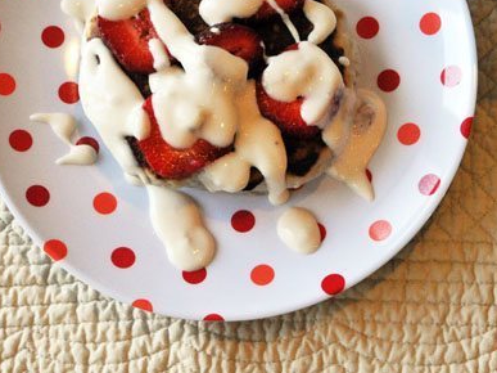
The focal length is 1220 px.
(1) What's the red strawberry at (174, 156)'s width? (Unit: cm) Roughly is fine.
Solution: 3 cm
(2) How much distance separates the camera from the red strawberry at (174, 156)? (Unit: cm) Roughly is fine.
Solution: 57 cm
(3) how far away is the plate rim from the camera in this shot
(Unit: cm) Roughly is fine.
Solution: 58 cm
